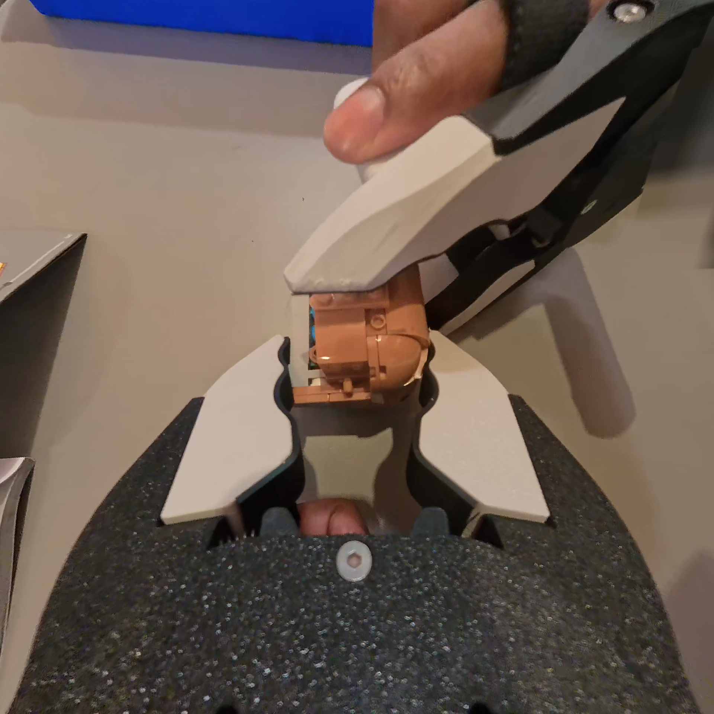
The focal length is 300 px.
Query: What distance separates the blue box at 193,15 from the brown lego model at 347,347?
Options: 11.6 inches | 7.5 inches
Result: 11.6 inches
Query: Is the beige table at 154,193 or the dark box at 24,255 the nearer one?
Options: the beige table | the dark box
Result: the dark box
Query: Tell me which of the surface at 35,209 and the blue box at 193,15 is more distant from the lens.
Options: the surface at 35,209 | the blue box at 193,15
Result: the blue box at 193,15
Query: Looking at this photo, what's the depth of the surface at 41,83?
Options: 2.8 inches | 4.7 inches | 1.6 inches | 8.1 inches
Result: 8.1 inches
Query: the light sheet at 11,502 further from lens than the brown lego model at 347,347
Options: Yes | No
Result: Yes
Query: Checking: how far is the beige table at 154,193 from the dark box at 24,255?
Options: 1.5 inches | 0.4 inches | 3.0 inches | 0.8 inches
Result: 3.0 inches
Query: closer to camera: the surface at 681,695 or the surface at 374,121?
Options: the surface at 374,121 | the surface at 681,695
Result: the surface at 681,695
